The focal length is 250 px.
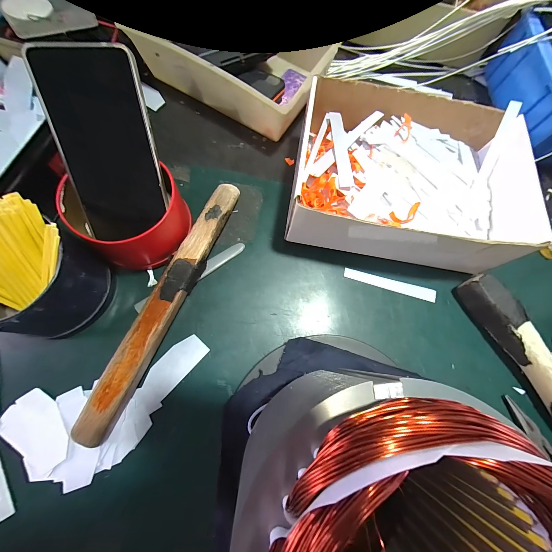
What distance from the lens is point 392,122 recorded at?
11.79 inches

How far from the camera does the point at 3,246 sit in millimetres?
200

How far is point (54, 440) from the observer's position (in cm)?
21.7

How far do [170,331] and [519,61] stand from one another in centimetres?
59.1

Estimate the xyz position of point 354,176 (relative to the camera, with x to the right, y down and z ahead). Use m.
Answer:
(0.085, -0.108, 0.269)

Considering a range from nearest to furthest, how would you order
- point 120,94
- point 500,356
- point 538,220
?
point 120,94, point 538,220, point 500,356

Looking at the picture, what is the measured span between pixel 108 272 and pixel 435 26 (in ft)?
1.794

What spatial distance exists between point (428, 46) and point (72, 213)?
522 millimetres

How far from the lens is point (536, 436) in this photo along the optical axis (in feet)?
0.810

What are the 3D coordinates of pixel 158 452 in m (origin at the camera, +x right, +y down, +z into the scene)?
(-0.106, 0.160, 0.225)

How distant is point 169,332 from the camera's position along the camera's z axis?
10.10 inches

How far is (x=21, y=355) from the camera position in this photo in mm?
238

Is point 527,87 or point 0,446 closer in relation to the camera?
point 0,446

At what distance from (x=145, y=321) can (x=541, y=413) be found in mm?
412

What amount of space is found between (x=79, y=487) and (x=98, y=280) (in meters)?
0.176

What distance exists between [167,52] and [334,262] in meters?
0.334

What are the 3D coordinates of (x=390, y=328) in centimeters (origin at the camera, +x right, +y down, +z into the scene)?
(12.6, 5.9, 27.5)

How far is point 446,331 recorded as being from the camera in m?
0.277

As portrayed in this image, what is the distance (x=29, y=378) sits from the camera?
0.233 m

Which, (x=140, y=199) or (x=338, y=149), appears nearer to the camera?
(x=140, y=199)

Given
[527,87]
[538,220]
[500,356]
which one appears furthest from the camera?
[527,87]

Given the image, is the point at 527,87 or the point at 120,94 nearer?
the point at 120,94

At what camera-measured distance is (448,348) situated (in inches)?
10.73
